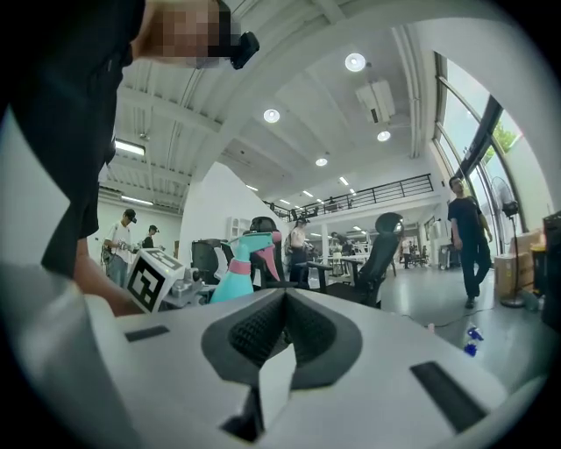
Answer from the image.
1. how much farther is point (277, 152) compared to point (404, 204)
1.55 m
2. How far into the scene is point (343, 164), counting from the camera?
5.62 m
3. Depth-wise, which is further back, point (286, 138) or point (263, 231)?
Point (286, 138)
